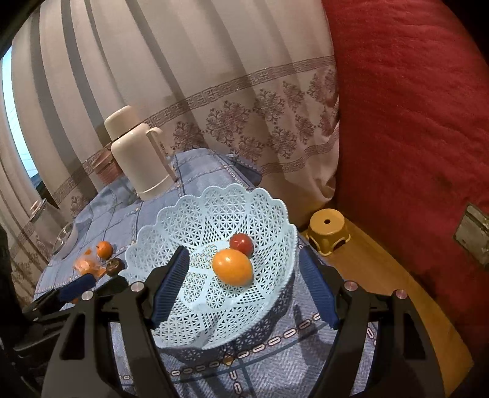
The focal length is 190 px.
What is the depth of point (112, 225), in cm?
41.4
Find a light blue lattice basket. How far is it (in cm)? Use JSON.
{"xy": [171, 224], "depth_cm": 26.9}
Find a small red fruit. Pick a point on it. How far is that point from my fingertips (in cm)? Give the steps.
Where the fingertips would meet: pixel (243, 252), depth ≈ 12.9 cm
Small red fruit: pixel (241, 242), depth ≈ 21.7 cm
Forward = object depth - fingertip depth = 21.7 - 12.9 = 8.8 cm
Right of the fingertips ≈ -0.2 cm
Down from the fingertips ≈ 1.3 cm
Distance = sqrt(forward^2 + right^2 + down^2) = sqrt(8.8^2 + (-0.2)^2 + 1.3^2) = 8.9 cm
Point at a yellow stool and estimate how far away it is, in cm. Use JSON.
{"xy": [328, 230], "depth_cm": 90.8}
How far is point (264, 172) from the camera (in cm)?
83.9
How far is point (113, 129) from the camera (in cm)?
35.4
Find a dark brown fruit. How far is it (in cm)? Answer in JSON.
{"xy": [114, 265], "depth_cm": 26.5}
